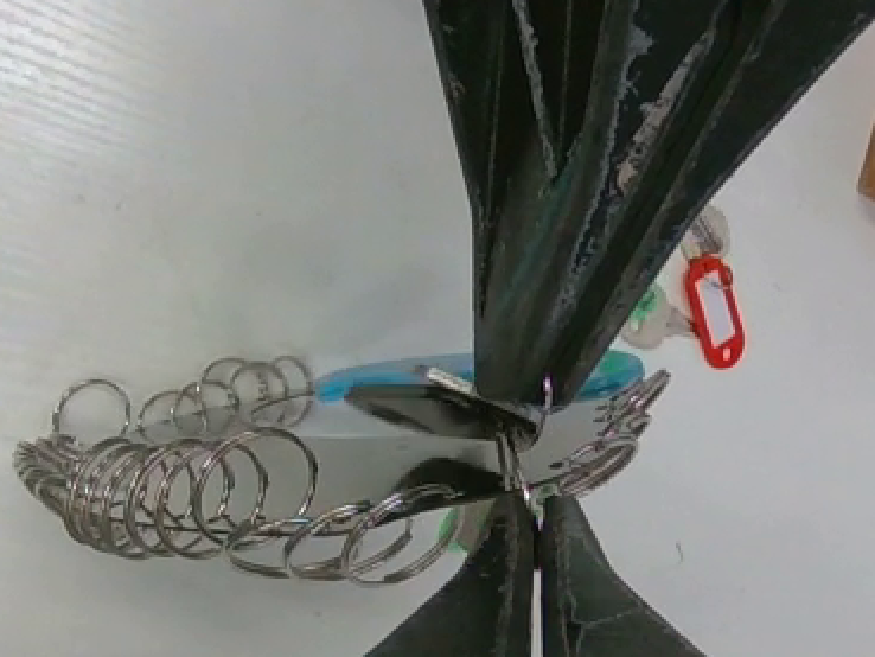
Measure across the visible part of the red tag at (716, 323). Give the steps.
Real size ≈ 4.9 cm
Endpoints: (702, 256), (727, 369)
Apparent size = √((727 − 702)² + (369 − 256)²) = 116 px
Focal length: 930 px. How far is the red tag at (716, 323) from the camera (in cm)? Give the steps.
Depth = focal length × real size ÷ apparent size = 930 × 4.9 ÷ 116 = 39.3 cm
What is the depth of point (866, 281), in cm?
42.8
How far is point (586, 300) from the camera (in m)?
0.13
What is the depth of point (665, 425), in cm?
37.5
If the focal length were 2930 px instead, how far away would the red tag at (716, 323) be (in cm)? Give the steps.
Depth = focal length × real size ÷ apparent size = 2930 × 4.9 ÷ 116 = 123.8 cm
